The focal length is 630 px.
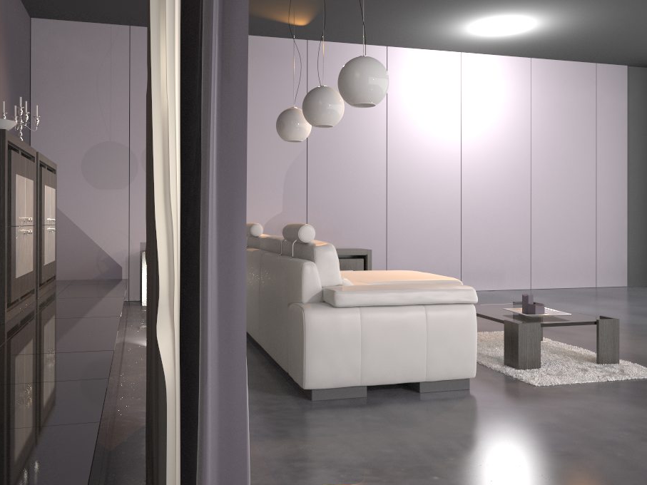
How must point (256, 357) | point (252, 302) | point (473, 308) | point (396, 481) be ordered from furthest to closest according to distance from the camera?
point (252, 302) > point (256, 357) > point (473, 308) > point (396, 481)

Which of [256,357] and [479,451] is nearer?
[479,451]

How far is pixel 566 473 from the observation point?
223 centimetres

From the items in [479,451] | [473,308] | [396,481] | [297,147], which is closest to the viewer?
[396,481]

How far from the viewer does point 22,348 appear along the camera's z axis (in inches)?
110

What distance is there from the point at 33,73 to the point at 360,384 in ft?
17.3

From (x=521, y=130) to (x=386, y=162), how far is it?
1.92m

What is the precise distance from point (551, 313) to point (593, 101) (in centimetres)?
537

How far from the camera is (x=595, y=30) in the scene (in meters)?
6.99

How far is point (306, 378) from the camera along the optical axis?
3.05 meters

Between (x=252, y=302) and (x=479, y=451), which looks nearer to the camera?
(x=479, y=451)

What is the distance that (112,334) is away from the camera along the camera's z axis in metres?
3.17

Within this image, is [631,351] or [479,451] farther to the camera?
[631,351]

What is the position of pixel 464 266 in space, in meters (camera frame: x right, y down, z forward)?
(1.76, 0.30, 7.98)

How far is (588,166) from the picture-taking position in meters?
8.45

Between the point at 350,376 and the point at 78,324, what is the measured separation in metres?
1.53

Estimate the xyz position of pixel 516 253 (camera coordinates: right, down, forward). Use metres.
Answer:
(2.47, 0.14, 8.18)

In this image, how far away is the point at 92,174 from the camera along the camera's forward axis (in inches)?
264

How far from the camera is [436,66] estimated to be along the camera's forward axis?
7.79m

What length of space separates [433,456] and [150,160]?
147 centimetres

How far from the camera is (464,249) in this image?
798cm

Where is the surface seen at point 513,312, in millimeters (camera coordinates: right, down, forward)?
(1255, 462, 4215)

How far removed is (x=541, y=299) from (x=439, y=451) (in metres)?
5.15
